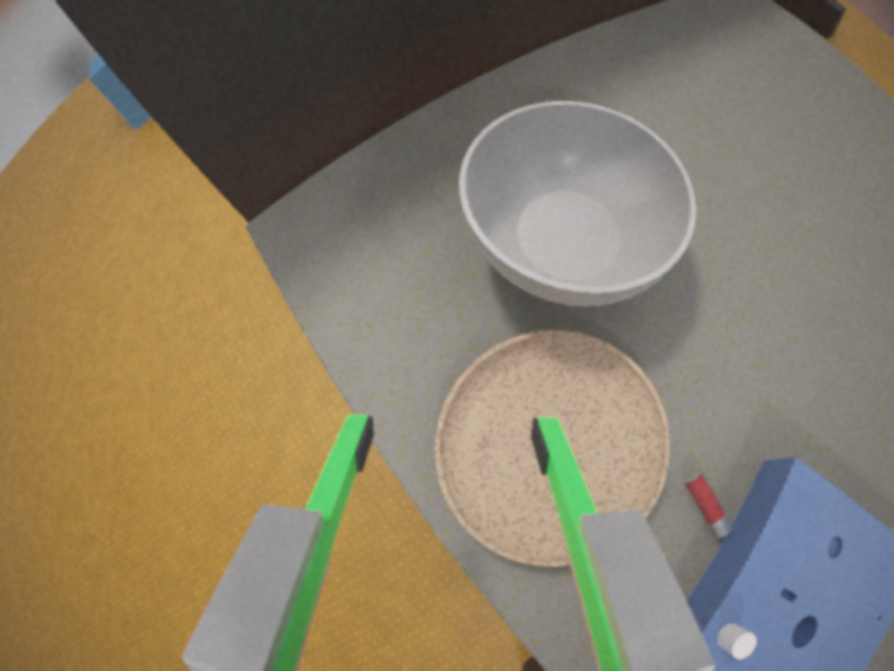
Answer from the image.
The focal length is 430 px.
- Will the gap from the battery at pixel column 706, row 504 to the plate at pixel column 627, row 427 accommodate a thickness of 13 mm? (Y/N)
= Y
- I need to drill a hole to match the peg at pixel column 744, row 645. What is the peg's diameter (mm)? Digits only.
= 17
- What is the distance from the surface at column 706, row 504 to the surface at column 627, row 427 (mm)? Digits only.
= 80
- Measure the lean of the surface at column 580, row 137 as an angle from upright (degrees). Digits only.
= 20
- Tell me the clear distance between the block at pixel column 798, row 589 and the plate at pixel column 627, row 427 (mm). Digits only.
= 72
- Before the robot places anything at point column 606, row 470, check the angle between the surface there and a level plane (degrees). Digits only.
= 0
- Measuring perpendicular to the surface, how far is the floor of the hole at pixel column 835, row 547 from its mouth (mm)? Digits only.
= 6
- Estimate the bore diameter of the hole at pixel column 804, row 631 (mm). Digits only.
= 25
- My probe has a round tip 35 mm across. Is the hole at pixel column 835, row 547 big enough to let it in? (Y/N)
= N
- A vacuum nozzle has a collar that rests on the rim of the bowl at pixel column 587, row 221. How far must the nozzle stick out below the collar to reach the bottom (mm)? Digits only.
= 66
